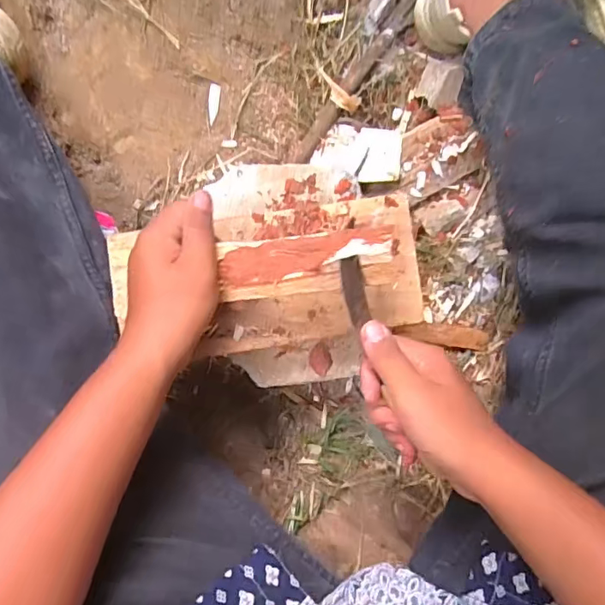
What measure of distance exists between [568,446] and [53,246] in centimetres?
44.9

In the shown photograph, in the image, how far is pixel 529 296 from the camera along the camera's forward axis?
1.418 feet

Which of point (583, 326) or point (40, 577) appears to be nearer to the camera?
point (40, 577)

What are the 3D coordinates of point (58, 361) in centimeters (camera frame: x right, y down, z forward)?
(-18.8, 4.5, 38.5)

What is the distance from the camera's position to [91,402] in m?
0.317

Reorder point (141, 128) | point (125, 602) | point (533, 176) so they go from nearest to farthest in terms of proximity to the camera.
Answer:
1. point (125, 602)
2. point (533, 176)
3. point (141, 128)

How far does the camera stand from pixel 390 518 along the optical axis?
0.541 m

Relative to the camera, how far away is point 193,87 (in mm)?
561

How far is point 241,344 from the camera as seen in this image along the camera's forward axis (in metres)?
0.430

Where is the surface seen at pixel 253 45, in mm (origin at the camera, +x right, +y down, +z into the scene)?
(-56, -290, 566)

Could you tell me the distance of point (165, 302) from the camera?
1.137ft

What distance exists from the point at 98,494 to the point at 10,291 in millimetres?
192

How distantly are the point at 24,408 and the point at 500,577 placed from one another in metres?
0.355

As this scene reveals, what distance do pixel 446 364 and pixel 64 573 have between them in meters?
0.265

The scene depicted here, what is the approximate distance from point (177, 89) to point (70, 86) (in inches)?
4.61

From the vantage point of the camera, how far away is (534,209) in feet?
1.374

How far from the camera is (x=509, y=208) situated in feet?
1.492

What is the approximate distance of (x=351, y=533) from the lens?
542 millimetres

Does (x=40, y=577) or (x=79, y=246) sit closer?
(x=40, y=577)

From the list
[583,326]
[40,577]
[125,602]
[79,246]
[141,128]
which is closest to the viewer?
[40,577]

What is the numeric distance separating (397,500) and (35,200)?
47.9 cm

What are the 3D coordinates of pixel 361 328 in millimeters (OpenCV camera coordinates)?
(42, 19, 360)

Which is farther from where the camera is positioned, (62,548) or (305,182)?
(305,182)
